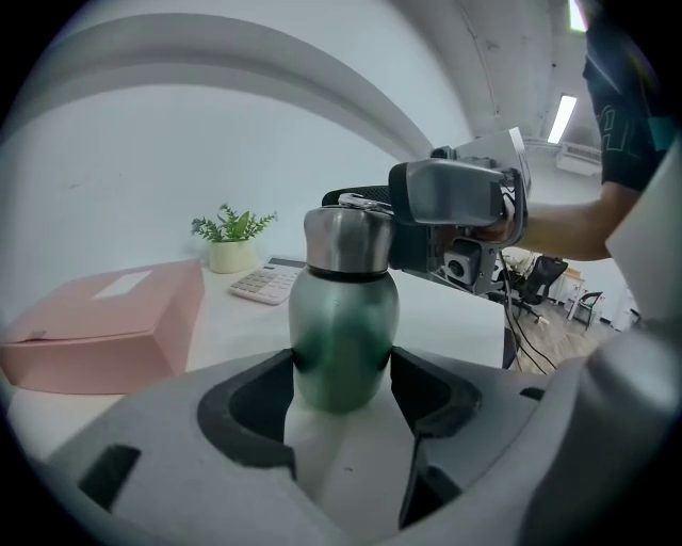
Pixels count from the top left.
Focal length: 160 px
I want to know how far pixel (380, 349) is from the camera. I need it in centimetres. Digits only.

8.0

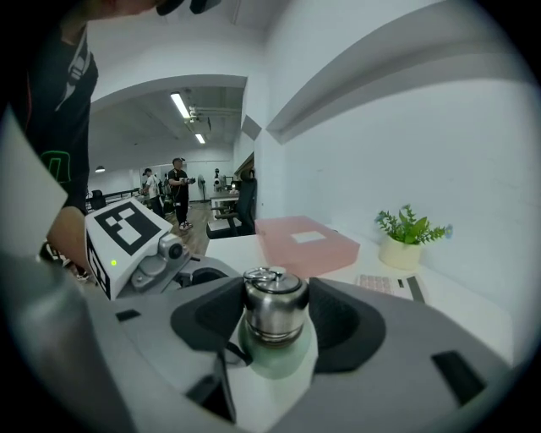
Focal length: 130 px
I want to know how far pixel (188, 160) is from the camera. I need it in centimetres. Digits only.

407.1

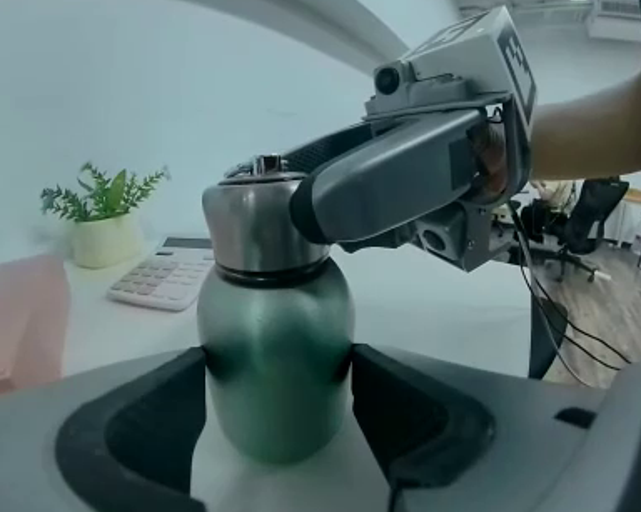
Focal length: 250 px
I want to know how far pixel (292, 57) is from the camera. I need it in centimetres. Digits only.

64.6

